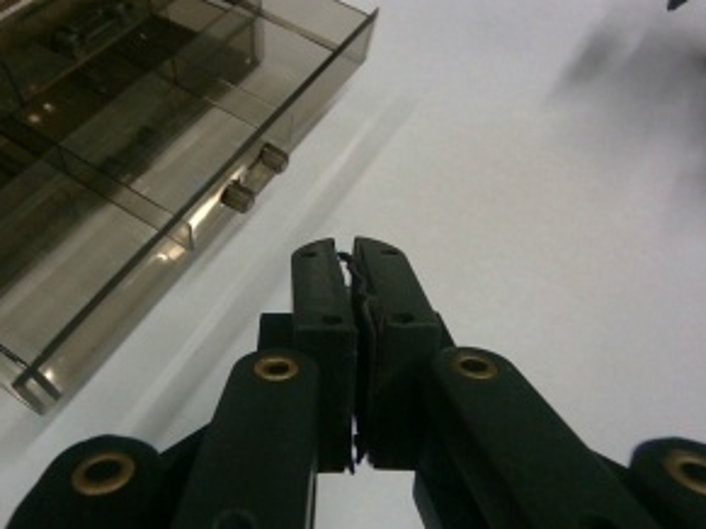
Along the camera's viewing axis, the spot at pixel <360, 25> is 24.8 cm out.
Weighing the spot at pixel <629, 251> against the spot at pixel <391, 340> for camera distance, the nearer is the spot at pixel <391, 340>.
In the real scene, the spot at pixel <360, 25> and the spot at pixel <530, 175> are separated by 12.1 cm, point to point.
Seen from the camera, the spot at pixel <530, 175> lies at a depth of 29.5 cm.
